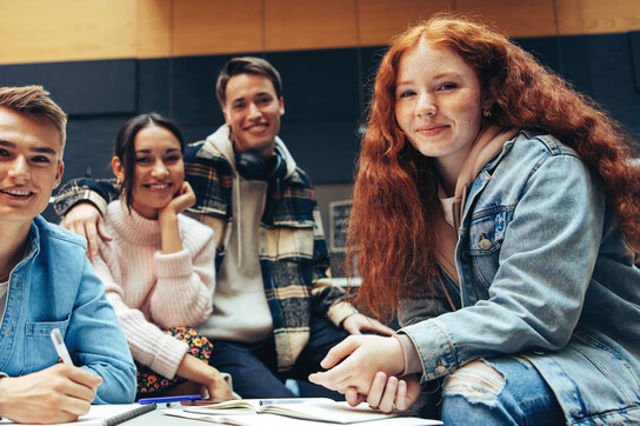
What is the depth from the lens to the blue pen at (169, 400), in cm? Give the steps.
Edge pixels: (137, 401), (201, 397)
True size parallel to the image plane ≈ 12.6 cm
Size in pixels = √((201 - 137)² + (401 - 397)²) = 64 px
Focal length ≈ 640 px
Depth = focal length × true size / size in pixels = 640 × 12.6 / 64 = 126.0 cm
